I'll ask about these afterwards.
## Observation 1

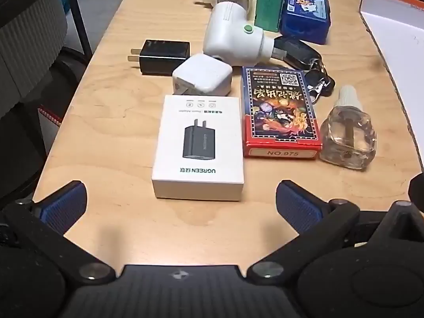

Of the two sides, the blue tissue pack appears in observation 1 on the right.
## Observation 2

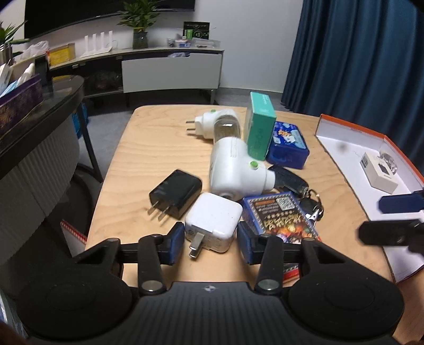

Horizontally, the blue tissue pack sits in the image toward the right.
